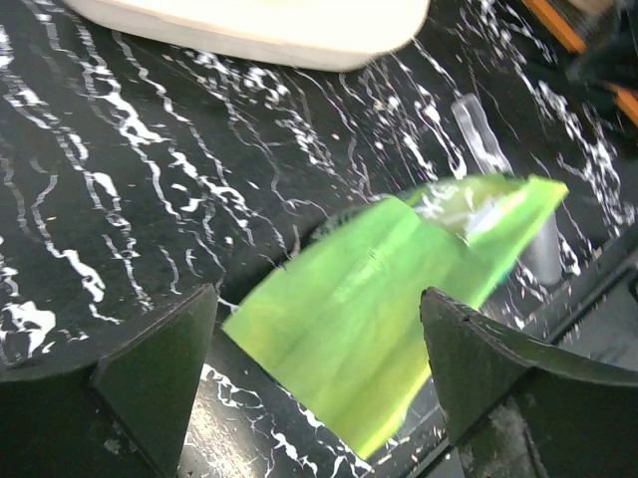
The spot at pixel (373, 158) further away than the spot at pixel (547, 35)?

Nope

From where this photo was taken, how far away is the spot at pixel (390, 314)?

It's roughly 0.201 metres from the lens.

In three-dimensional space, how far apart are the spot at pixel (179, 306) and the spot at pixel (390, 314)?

~0.118 metres

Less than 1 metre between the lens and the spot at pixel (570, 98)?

Yep

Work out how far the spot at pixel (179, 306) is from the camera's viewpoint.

It's 0.114 metres away.

